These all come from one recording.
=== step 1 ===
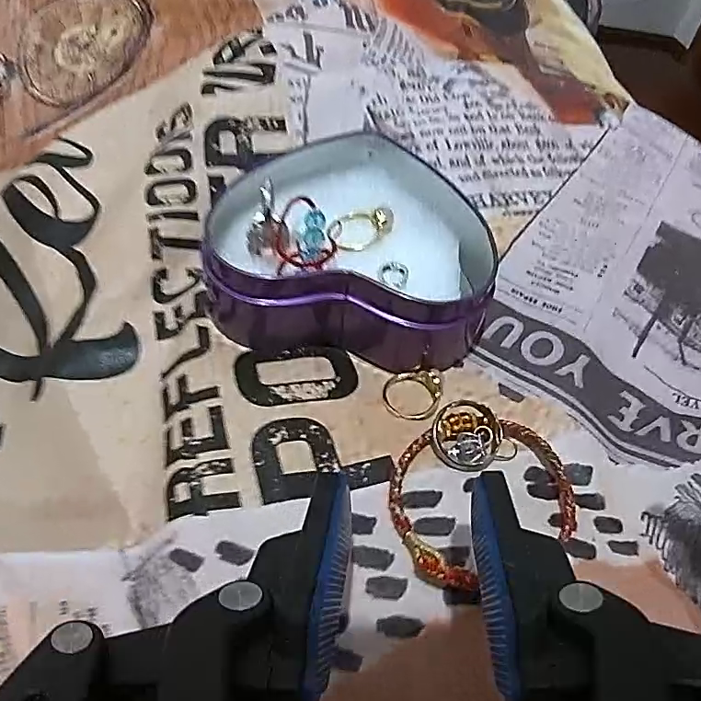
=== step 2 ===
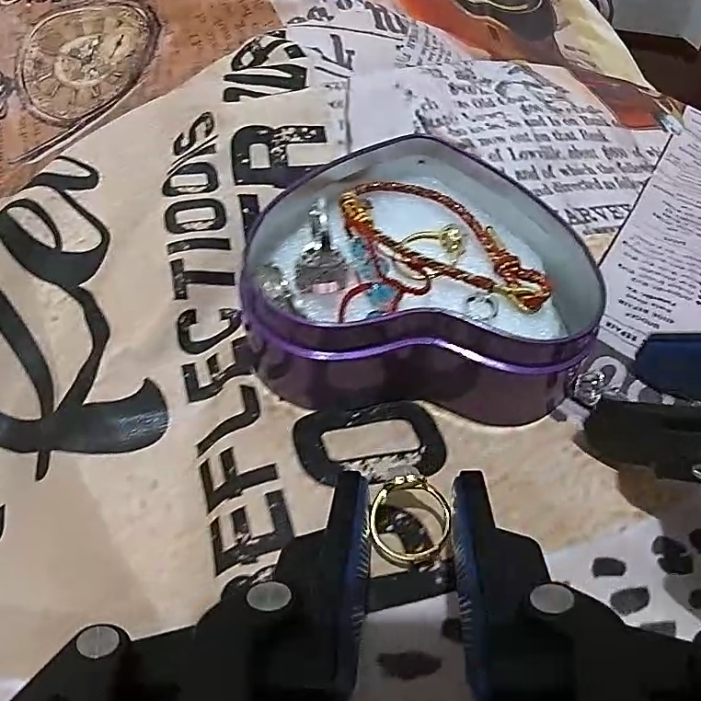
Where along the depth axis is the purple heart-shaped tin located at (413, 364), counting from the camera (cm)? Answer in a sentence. It's about 14.6 centimetres away.
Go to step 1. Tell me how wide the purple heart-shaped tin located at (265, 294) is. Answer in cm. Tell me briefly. Best guess: 10.1 centimetres.
